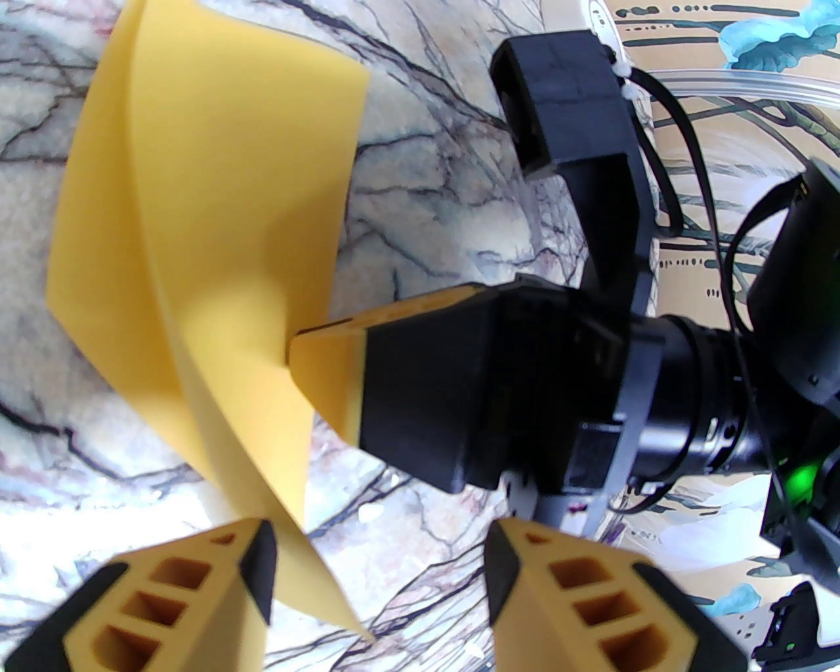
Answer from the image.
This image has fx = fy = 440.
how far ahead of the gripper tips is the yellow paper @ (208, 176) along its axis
7.0 cm
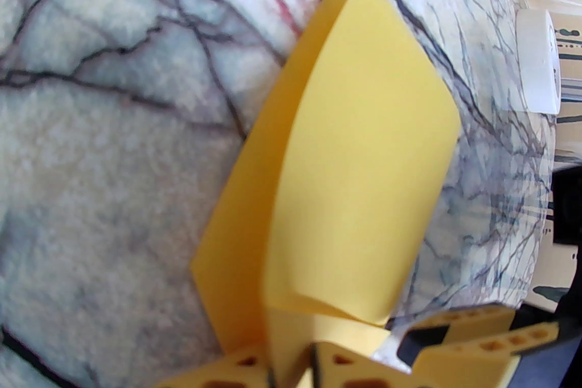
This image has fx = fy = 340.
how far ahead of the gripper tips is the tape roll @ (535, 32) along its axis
20.5 cm
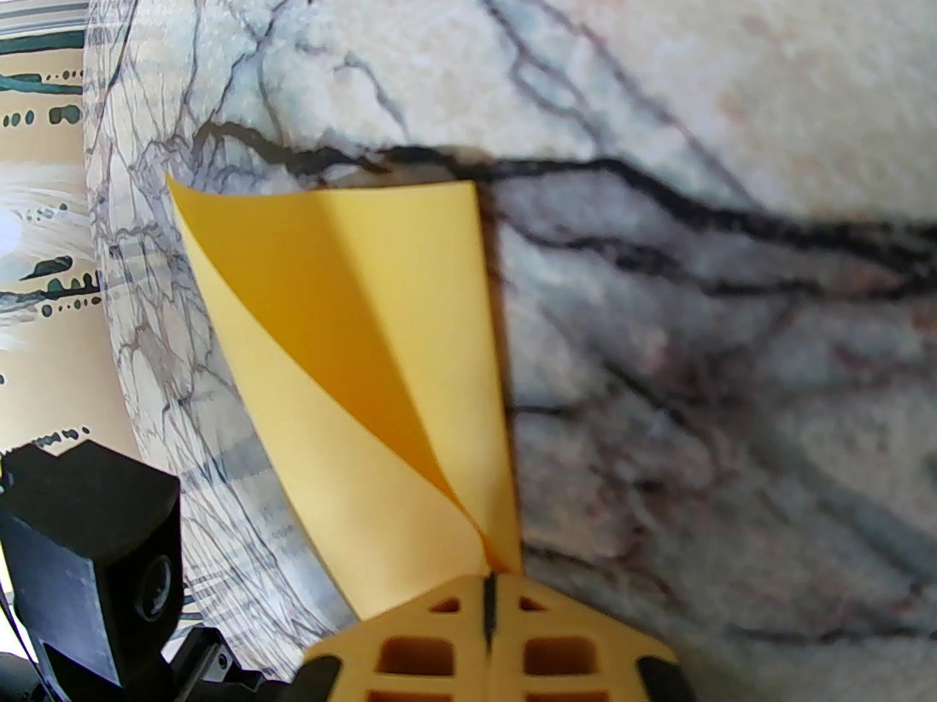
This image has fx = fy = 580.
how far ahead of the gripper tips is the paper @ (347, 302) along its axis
2.5 cm
